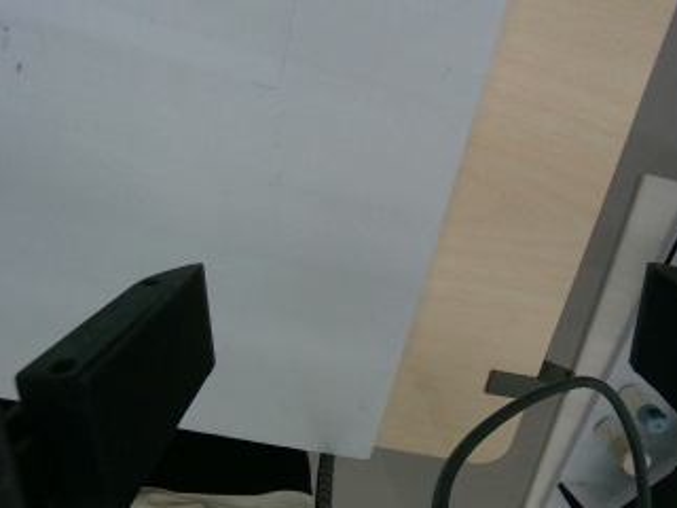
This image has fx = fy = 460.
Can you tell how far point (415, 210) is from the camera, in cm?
29.9

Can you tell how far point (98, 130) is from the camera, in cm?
28.3

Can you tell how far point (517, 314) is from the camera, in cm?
33.7

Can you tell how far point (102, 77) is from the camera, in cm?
27.5

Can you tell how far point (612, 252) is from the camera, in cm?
113.3

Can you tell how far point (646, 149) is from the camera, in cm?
106.2

